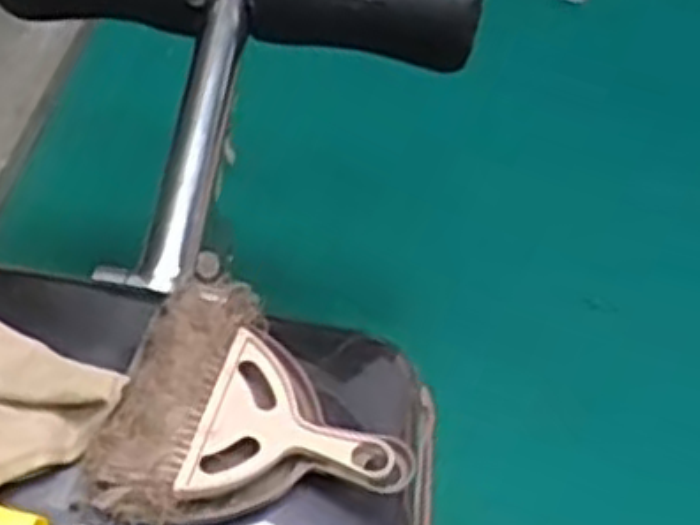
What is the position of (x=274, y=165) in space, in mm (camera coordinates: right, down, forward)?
(-104, -134, 1537)

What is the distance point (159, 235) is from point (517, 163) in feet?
3.127

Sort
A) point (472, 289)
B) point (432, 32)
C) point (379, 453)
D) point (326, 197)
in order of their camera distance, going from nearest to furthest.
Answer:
1. point (379, 453)
2. point (432, 32)
3. point (326, 197)
4. point (472, 289)

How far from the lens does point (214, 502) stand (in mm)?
665

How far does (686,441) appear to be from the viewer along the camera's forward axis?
1876mm

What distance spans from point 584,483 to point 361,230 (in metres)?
0.596

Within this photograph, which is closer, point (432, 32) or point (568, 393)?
point (432, 32)

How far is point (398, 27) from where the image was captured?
1062mm

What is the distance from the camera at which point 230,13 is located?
107.0 centimetres

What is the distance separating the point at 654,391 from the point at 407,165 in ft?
1.845

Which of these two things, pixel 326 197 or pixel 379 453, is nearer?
pixel 379 453

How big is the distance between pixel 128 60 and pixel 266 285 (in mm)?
405

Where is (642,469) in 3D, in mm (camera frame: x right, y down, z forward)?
(473, 336, 1880)

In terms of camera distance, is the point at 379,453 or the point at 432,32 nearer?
the point at 379,453

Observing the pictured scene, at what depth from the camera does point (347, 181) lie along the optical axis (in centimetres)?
160.5

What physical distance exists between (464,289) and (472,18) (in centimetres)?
78.7

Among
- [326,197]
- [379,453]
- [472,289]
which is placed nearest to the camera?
[379,453]

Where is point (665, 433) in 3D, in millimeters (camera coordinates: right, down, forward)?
(508, 277, 1875)

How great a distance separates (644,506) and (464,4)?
1112 millimetres

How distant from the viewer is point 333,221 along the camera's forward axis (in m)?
1.638

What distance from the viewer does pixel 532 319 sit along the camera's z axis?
1.823 metres

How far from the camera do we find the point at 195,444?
0.669 metres

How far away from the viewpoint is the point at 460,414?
1.825 meters
